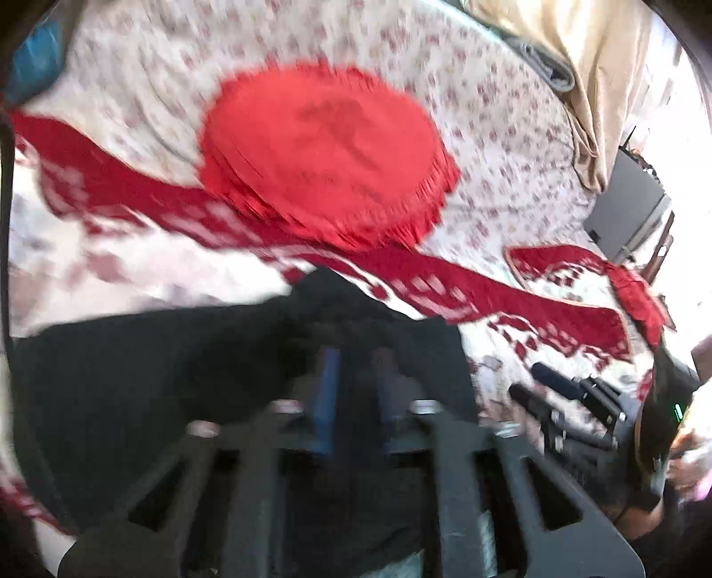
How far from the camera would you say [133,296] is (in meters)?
0.162

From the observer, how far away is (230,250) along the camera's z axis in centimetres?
23.4

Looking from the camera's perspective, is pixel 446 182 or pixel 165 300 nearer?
pixel 165 300

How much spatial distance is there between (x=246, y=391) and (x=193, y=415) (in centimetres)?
3.4

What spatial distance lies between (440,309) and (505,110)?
578 millimetres

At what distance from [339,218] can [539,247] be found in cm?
59.1

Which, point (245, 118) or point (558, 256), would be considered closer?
point (245, 118)

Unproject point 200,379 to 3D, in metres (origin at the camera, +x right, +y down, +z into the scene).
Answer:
(-0.083, 0.049, 0.128)

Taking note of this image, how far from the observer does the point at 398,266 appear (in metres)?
0.322

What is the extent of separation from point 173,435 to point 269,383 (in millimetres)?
65

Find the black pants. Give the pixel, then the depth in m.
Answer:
(178, 378), 0.123 m

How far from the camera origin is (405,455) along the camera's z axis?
6.5 centimetres

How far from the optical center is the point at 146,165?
12.06 inches

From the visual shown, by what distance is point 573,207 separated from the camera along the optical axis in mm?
664

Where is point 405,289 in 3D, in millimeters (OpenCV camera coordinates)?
(58, -1, 297)

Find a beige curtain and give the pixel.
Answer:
[592,67]

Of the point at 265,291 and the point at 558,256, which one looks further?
the point at 558,256

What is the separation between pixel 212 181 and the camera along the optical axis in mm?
305

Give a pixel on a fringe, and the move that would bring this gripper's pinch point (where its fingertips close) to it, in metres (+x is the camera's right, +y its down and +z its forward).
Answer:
(349,232), offset (-0.004, -0.104, 0.190)

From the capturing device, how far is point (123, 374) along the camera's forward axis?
0.108m
